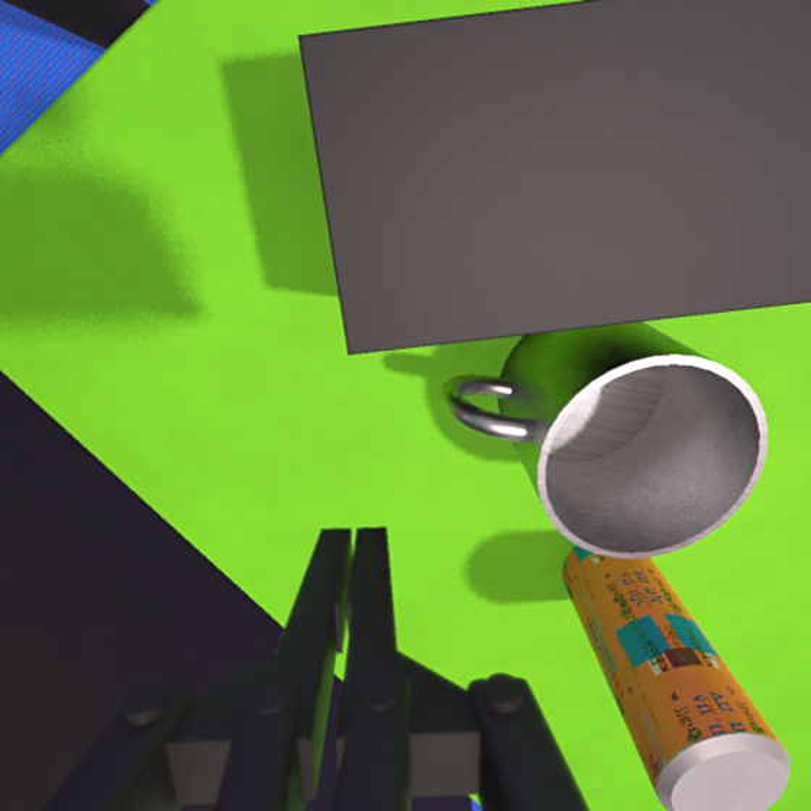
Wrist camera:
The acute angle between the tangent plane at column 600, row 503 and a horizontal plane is 90 degrees.
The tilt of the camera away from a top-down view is 23 degrees.
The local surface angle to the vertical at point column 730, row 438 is 0 degrees.
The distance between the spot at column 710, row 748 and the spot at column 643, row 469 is 5 inches.
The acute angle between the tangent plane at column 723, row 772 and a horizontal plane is 0 degrees.
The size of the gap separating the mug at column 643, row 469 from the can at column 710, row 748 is 2 inches.
